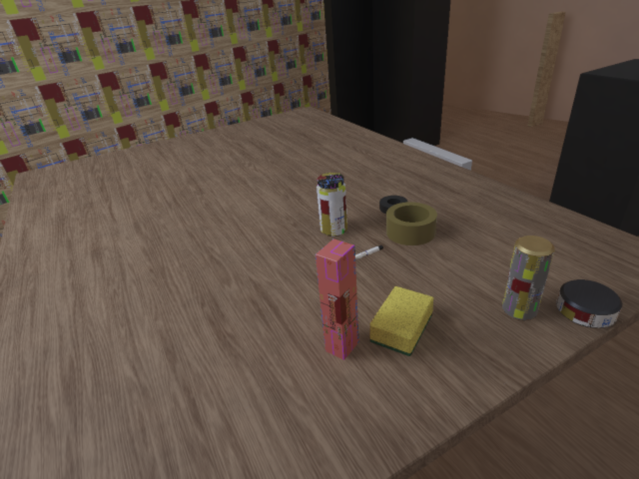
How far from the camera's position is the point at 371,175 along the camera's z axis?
3.902 ft

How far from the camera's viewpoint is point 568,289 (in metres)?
0.663

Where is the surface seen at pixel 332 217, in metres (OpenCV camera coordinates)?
(0.029, -0.049, 0.890)

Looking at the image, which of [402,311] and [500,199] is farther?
[500,199]

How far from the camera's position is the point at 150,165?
1.410m

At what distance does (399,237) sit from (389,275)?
11.5 cm

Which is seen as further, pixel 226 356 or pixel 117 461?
pixel 226 356

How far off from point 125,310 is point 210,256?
0.666ft

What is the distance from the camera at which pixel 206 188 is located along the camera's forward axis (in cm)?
120.8

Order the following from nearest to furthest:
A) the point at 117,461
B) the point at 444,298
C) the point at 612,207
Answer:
the point at 117,461 < the point at 444,298 < the point at 612,207

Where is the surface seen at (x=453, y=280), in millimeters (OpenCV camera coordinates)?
(249, 77, 760)

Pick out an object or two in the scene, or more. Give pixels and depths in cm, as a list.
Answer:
- box [338, 296]: 55.6 cm
- jar [331, 204]: 87.3 cm
- can [589, 303]: 63.3 cm

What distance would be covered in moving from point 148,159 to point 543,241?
51.34 inches

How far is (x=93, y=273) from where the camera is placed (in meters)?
0.876

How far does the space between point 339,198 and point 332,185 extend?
3.5 cm

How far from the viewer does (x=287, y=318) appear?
71.1 cm

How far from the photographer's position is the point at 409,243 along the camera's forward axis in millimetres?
866

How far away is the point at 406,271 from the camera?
0.794 metres
